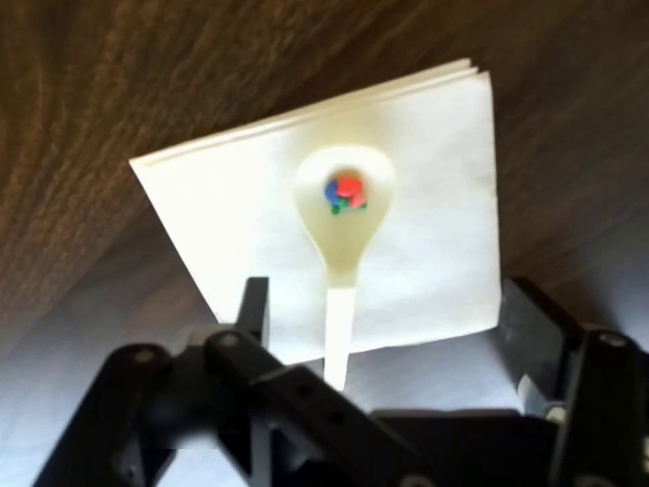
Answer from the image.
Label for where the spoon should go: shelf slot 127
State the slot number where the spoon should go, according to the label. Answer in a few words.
shelf slot 127

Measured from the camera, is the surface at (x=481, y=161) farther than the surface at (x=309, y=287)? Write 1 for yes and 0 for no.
0

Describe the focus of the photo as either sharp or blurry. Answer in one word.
blurry

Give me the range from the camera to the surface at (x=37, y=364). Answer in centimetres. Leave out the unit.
23.9

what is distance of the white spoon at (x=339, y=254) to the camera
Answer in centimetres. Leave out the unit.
19.3

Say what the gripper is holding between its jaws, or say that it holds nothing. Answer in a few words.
nothing

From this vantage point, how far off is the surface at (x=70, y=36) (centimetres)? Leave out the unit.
14.8

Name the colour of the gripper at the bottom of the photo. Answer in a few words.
black

